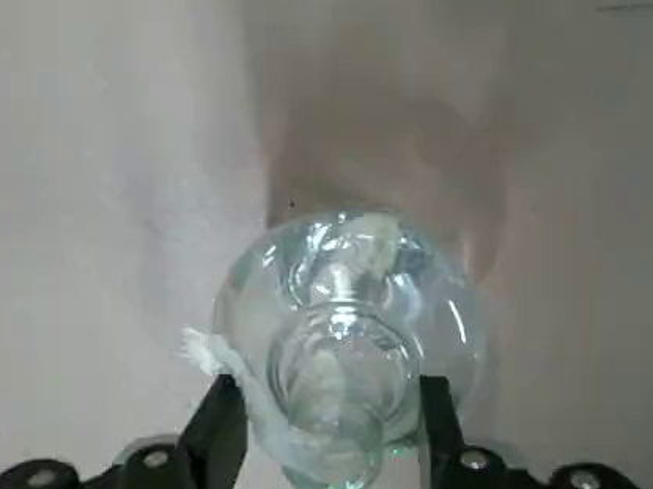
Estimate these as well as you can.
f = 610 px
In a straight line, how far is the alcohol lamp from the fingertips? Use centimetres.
1.4cm, roughly.
